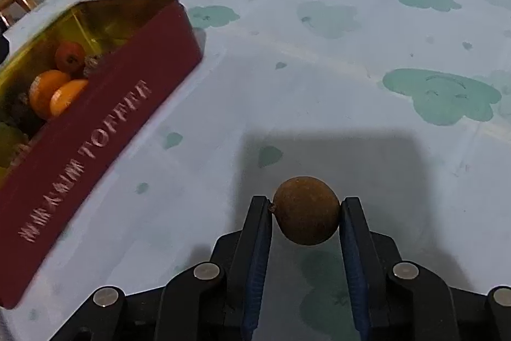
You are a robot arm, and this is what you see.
Query: Please tell me whether the tin or the small round brown fruit is farther from the camera.
Result: The tin.
Query: Across, is the small round brown fruit bigger than 0.013 metres? (Y/N)
Result: Y.
Query: Let me know the depth of the flowered tablecloth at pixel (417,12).
Result: About 0.239 metres.
